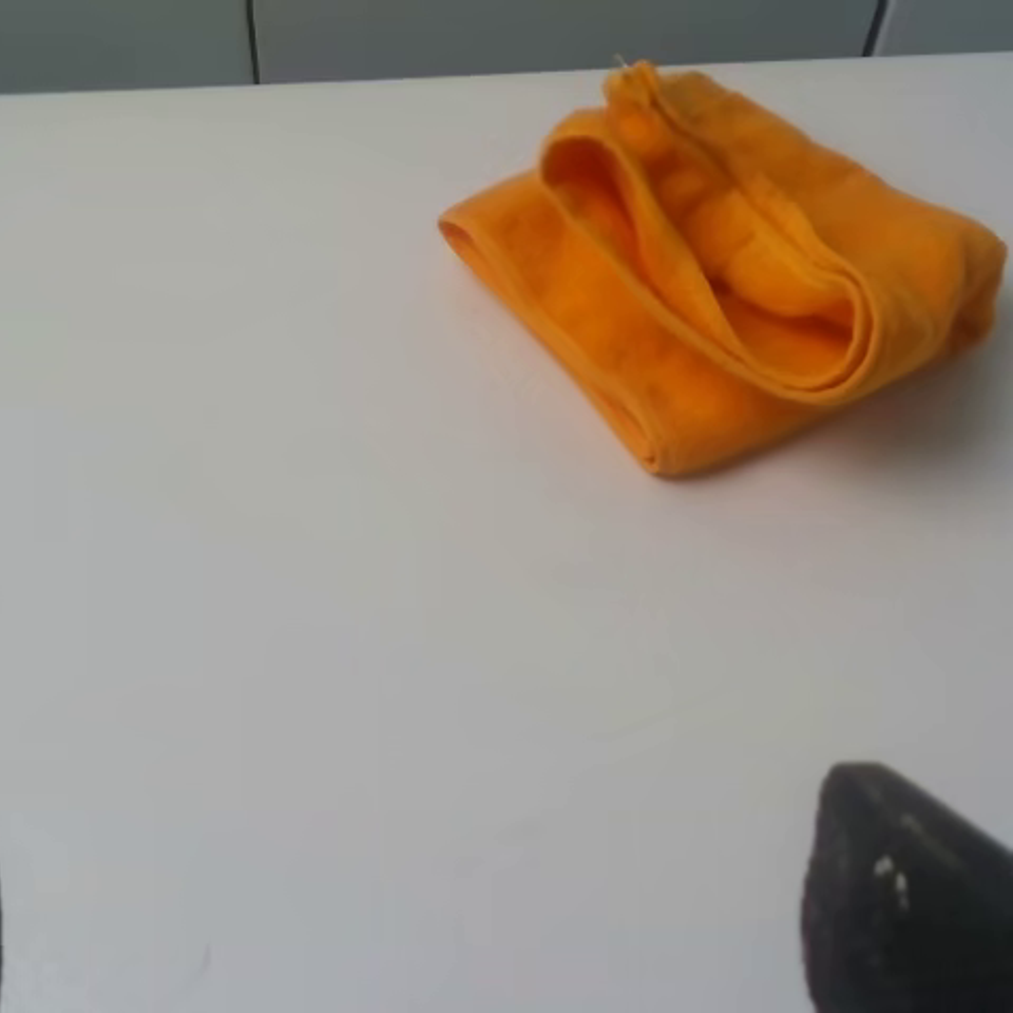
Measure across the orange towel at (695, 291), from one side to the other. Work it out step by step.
Physical span ≈ 15.2 cm
Opposite edges: (585, 388), (847, 159)
Apparent span = sqrt((847 - 585)^2 + (388 - 159)^2) = 348 px
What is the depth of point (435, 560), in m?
0.485
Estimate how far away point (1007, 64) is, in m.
0.670
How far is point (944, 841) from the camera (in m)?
0.094
